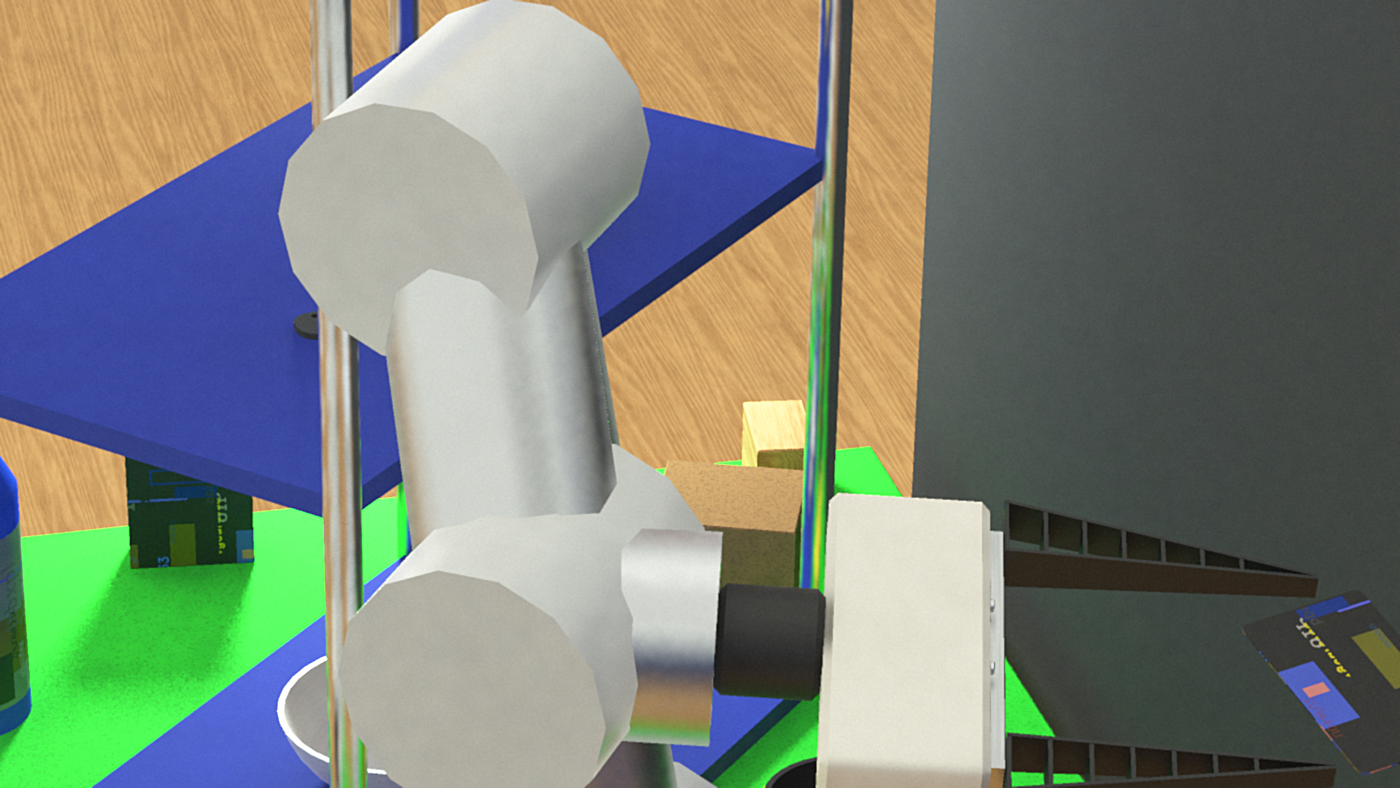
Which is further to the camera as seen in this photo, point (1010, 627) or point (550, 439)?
point (1010, 627)

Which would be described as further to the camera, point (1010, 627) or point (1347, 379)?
point (1010, 627)

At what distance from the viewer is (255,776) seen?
6.897 feet

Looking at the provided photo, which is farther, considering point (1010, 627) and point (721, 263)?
point (721, 263)

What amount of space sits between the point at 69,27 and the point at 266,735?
10.964ft

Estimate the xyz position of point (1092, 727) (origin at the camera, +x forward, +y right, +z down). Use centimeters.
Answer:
(221.3, 21.4, 18.2)

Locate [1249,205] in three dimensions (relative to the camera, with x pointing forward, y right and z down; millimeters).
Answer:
(1914, 259, -89)

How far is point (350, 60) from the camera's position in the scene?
1.63m

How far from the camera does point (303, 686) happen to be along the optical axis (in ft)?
6.93

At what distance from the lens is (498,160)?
1.50 meters

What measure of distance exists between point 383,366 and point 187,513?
1.617 feet

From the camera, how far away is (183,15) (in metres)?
5.40

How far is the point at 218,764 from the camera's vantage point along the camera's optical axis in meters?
2.11

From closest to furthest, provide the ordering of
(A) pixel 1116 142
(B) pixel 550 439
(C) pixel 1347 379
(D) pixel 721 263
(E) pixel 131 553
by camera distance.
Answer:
(B) pixel 550 439
(C) pixel 1347 379
(A) pixel 1116 142
(E) pixel 131 553
(D) pixel 721 263

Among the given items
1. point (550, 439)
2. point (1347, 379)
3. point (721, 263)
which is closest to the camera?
point (550, 439)

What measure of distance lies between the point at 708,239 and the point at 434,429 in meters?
0.47

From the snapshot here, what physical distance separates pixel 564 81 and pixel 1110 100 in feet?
1.94

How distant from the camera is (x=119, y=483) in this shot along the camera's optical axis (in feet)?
13.91

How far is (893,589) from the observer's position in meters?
1.54

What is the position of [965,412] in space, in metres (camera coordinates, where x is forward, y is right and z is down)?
(2.380, 0.156, 0.011)

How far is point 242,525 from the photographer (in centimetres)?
231.3

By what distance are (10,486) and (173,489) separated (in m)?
0.20

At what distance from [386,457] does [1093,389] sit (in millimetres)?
524
